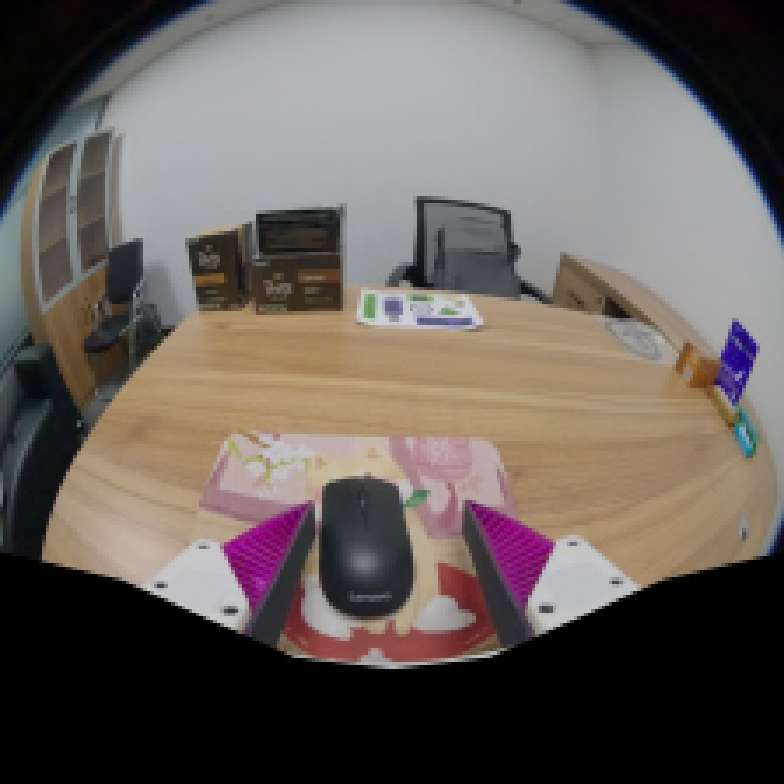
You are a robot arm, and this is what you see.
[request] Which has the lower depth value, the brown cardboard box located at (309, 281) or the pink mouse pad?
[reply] the pink mouse pad
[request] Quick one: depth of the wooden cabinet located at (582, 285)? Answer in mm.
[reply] 1041 millimeters
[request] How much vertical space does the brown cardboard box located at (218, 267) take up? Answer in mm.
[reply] 142 millimeters
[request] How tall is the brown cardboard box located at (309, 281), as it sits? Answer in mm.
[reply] 90 millimeters
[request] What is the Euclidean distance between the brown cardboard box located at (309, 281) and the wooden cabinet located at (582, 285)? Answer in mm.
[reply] 1132 millimeters
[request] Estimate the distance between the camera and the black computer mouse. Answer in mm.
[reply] 163 millimeters
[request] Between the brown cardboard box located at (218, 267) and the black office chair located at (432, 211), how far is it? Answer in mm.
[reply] 969 millimeters
